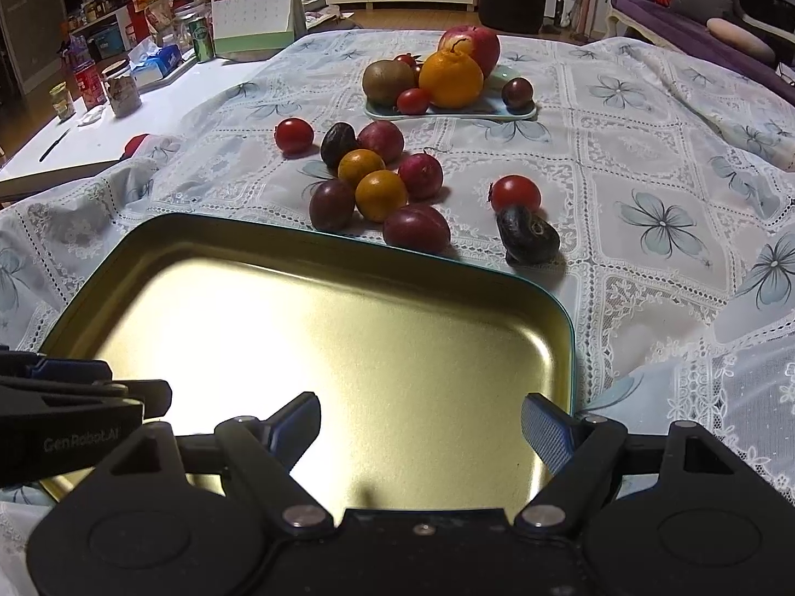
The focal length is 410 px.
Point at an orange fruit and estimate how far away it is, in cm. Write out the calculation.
Position in the image: (381, 193)
Opposite edges: (358, 210), (400, 178)
Size in the image = sqrt((400 - 358)^2 + (210 - 178)^2) = 53 px
True size ≈ 3.9 cm
Depth = focal length * true size / size in the image = 410 * 3.9 / 53 = 30.2 cm
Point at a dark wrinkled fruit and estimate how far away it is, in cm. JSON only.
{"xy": [530, 240], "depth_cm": 24.8}
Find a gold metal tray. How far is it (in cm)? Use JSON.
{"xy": [421, 356], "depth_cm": 23.4}
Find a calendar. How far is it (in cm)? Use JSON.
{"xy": [259, 10], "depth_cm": 77.2}
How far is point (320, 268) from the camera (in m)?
0.266
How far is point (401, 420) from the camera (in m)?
0.209
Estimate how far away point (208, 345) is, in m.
0.234
